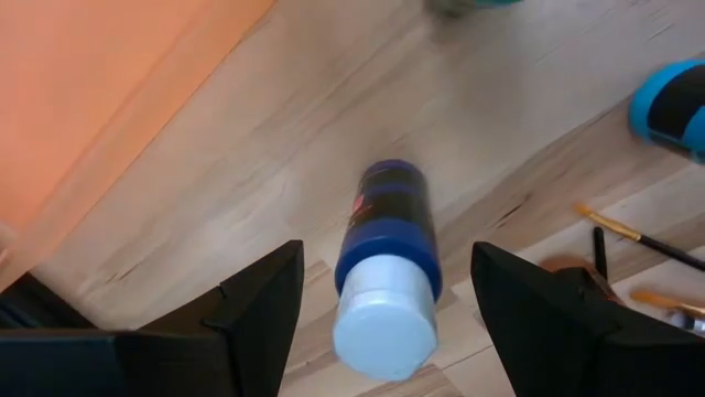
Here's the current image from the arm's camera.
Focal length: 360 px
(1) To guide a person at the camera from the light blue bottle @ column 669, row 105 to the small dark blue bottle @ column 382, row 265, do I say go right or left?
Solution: left
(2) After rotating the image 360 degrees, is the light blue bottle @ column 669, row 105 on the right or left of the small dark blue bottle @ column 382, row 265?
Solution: right
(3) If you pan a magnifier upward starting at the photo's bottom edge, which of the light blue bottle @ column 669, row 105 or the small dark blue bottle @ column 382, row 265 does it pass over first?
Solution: the small dark blue bottle
